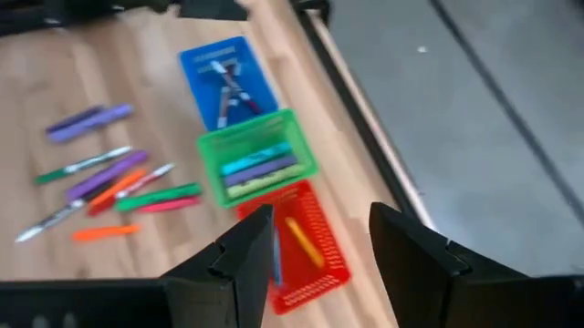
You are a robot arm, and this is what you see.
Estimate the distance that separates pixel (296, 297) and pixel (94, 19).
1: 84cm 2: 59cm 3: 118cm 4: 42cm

2

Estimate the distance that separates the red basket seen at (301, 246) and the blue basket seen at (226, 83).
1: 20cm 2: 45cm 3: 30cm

3

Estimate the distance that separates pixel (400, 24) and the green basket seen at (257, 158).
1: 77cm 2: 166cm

2

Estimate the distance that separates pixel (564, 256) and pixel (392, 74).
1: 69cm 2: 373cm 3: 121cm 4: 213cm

3

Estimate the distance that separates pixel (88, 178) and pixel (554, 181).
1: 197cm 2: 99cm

1

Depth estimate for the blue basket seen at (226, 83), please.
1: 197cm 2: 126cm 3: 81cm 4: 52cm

4

